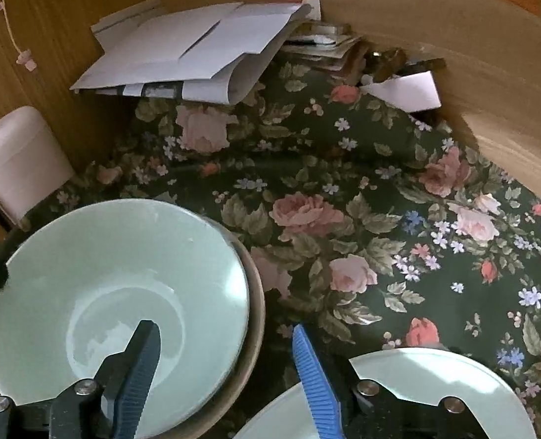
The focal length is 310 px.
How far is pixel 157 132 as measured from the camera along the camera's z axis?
280 mm

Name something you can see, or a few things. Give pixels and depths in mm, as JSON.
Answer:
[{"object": "floral cloth", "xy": [406, 234], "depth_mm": 228}, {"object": "beige bowl", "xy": [255, 323], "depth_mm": 137}, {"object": "pale green bowl", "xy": [114, 303], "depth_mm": 172}]

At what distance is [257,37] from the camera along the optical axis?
190 millimetres

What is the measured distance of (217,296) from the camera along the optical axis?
155mm

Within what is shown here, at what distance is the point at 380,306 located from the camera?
19.1 cm

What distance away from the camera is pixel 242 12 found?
228 mm

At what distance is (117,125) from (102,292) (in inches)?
8.75

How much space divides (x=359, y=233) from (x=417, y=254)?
0.160 ft

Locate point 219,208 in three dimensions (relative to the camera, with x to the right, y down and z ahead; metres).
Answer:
(-0.043, -0.010, 0.261)

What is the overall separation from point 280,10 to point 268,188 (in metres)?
0.162

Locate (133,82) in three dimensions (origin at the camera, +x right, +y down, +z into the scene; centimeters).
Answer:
(-10.2, -11.2, 20.6)

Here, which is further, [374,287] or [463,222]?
[463,222]

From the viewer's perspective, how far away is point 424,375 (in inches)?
5.01

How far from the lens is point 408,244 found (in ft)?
0.726

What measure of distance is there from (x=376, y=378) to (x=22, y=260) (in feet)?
0.695

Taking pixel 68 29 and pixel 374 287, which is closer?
pixel 374 287

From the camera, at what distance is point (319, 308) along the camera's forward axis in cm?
19.4

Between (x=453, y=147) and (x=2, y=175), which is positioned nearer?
(x=2, y=175)
